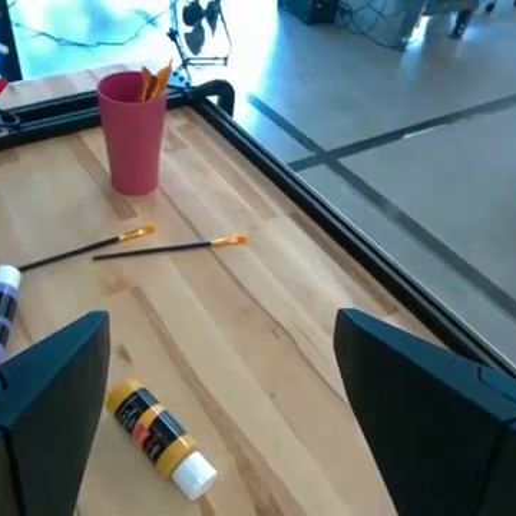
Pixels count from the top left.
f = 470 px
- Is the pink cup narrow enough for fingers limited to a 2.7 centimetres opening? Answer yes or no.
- No
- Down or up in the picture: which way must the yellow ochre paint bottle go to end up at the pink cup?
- Up
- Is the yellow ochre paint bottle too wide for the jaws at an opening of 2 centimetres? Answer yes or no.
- Yes
